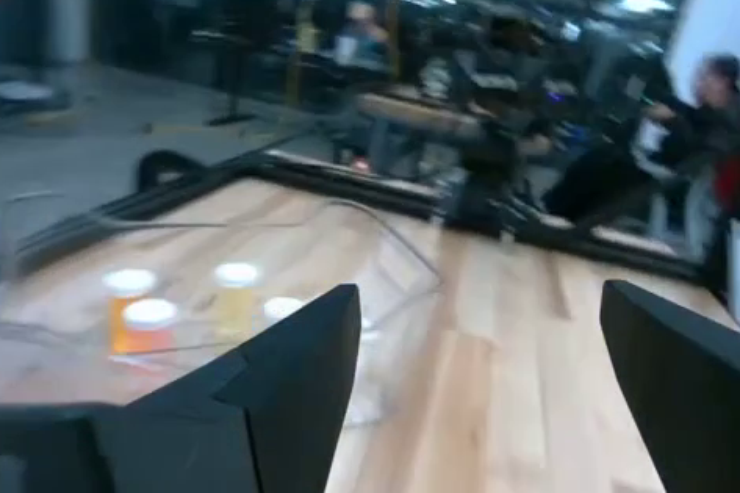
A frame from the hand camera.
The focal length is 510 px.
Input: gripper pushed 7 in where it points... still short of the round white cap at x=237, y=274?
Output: Yes.
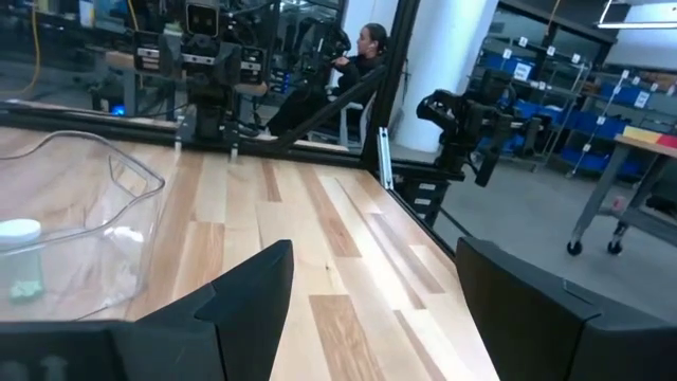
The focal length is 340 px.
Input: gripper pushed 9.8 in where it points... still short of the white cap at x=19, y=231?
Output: No.
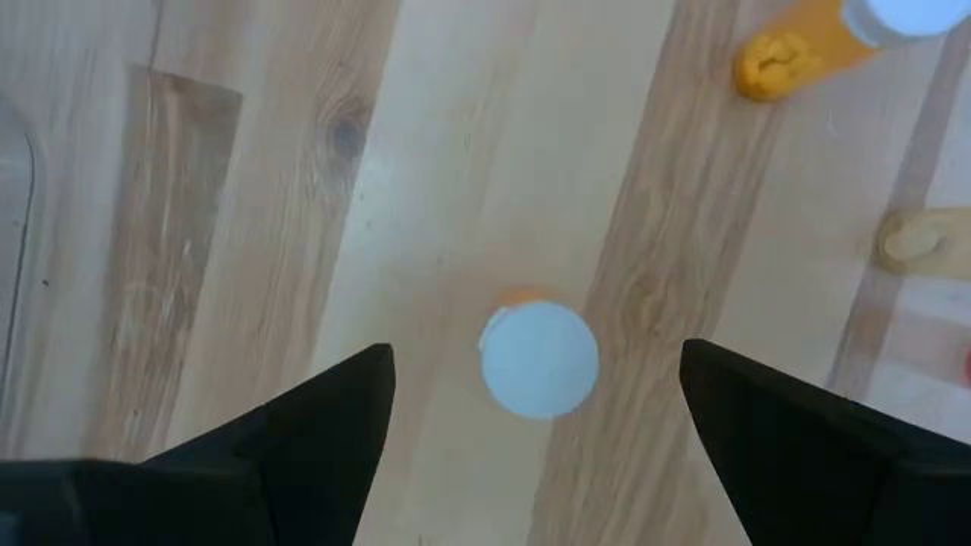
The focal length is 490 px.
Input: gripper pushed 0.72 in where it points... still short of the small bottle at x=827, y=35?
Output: Yes.
